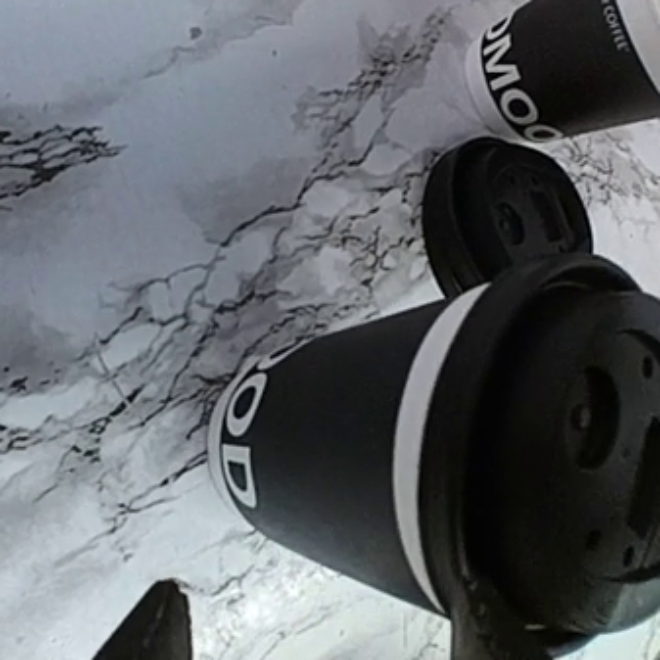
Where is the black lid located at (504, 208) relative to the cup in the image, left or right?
Left

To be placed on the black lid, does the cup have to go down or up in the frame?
Down

